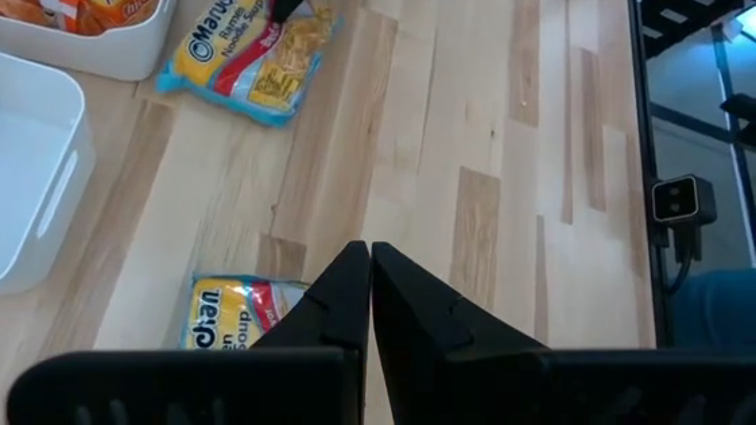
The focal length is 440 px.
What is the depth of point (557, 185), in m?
0.453
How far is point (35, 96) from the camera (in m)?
0.292
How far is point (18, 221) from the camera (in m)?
0.300
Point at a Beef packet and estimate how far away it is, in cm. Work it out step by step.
Pixel: (245, 61)
Edge pixels: (192, 30), (313, 76)
Apparent size = sqrt((313 - 192)^2 + (76 - 30)^2) = 129 px
Real size: about 10.6 cm
Distance = focal length * real size / apparent size = 440 * 10.6 / 129 = 36.2 cm
